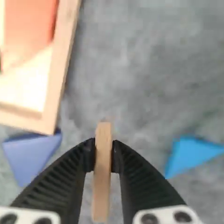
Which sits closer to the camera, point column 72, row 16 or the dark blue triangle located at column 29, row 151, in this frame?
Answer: I'd say point column 72, row 16.
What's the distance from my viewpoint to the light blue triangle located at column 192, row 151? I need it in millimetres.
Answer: About 148 mm.
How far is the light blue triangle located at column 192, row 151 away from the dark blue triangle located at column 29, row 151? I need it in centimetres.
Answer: I get 11.9 cm.
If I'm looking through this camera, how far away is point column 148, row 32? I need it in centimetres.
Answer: That's 12.5 cm.
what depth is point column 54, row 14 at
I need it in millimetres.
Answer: Roughly 116 mm.
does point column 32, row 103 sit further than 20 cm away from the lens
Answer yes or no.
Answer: No
